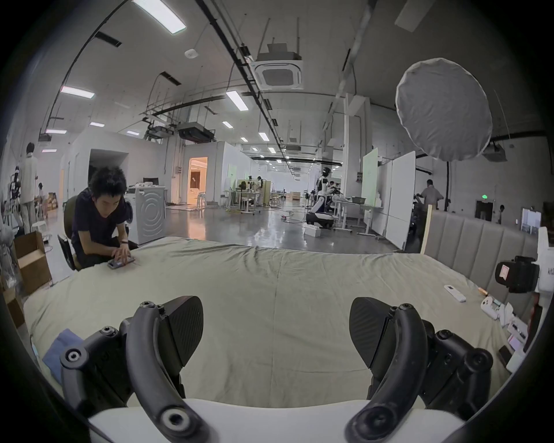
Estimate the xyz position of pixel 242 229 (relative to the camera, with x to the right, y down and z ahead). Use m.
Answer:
(-0.773, 0.164, 3.581)

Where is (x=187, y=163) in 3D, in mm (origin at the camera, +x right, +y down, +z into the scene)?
(-4140, -2751, 6611)

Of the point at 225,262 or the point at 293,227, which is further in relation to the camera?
the point at 293,227

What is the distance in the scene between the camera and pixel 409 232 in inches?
86.58

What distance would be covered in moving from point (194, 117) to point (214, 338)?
314.61 inches

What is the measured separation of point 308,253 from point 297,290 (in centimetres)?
41.0

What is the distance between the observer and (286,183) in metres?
7.118

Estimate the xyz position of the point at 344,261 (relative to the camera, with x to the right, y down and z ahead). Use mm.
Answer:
(376, 218, 857)

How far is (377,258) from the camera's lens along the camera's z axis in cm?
88.4

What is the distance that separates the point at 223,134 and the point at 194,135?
5.013ft

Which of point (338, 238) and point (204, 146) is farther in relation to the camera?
point (204, 146)

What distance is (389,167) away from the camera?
299.0cm

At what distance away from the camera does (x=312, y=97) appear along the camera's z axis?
17.198 ft

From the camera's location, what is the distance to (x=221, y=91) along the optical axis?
422.2 centimetres

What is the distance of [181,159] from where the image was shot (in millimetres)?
6485

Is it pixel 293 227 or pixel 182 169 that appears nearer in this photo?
pixel 293 227

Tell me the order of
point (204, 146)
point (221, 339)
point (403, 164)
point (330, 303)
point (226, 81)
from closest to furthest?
point (221, 339)
point (330, 303)
point (403, 164)
point (226, 81)
point (204, 146)

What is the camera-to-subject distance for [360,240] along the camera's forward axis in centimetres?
307.3

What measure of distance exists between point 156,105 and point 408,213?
9147mm

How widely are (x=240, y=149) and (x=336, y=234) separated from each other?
6404mm

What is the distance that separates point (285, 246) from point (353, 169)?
444.2cm

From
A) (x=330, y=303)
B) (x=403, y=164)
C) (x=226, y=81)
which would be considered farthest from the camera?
(x=226, y=81)

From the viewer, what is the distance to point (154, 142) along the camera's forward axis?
551.8 cm
